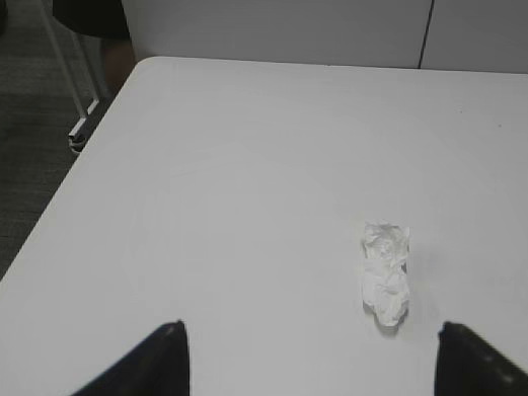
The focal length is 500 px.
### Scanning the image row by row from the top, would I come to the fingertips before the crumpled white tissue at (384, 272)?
no

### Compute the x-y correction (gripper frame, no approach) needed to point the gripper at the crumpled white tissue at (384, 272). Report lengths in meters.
right by 0.065 meters and down by 0.108 meters

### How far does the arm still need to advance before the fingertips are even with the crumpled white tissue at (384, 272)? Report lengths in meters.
0.264 meters

